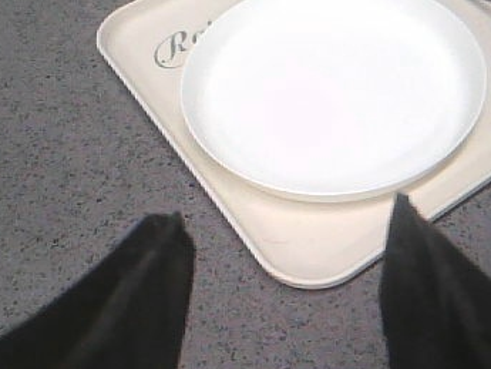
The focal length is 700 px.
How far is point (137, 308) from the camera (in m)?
0.092
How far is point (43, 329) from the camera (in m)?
0.080
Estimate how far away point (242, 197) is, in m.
0.387
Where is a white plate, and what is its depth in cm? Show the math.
Location: (332, 89)
Opposite edges: (181, 89), (484, 89)
Span in the image = 484 - 181 = 303 px
True span ≈ 18.1 cm
Depth = focal length × true span / span in the image = 700 × 18.1 / 303 = 41.8 cm
